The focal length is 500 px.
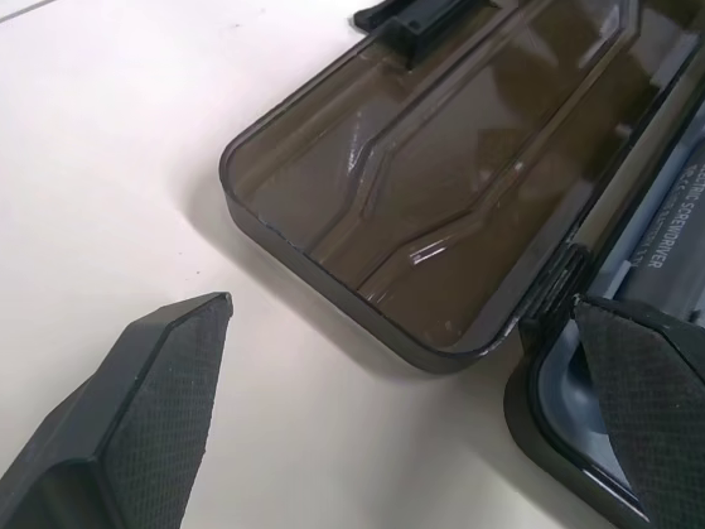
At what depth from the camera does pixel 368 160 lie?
145 millimetres

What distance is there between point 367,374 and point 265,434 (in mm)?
27

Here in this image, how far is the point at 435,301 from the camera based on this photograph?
12.6 cm

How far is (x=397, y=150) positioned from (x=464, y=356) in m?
0.07

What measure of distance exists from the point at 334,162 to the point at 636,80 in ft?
0.38

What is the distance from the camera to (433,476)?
11.0cm

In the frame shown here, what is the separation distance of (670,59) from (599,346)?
149 millimetres

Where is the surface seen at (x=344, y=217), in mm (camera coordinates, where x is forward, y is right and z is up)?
(135, -2, 13)

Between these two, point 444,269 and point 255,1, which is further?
point 255,1

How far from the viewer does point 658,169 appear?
0.14 metres

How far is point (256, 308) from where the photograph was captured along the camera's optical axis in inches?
4.91

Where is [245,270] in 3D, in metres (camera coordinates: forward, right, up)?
(0.129, -0.028, -0.002)

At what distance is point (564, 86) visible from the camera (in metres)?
0.17

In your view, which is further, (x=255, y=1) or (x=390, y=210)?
(x=255, y=1)

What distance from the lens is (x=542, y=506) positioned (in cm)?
10.9

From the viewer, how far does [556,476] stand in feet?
0.36

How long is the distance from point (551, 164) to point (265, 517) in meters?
0.12

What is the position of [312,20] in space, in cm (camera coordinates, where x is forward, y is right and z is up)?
(17.8, -1.4, 8.7)

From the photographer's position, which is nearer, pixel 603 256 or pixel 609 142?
pixel 603 256

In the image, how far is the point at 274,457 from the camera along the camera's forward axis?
0.11 meters

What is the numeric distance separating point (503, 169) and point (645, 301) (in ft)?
0.18
